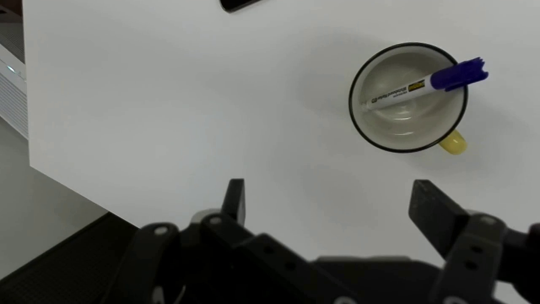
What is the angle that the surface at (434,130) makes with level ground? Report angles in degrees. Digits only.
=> 88
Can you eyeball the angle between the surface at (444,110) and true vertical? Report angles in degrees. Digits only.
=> 9
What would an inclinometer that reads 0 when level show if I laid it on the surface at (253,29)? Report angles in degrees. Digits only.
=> 0
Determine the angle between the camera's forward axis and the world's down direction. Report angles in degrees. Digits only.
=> 29
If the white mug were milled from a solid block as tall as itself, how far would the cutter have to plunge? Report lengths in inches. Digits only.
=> 3
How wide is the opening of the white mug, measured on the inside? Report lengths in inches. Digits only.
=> 4
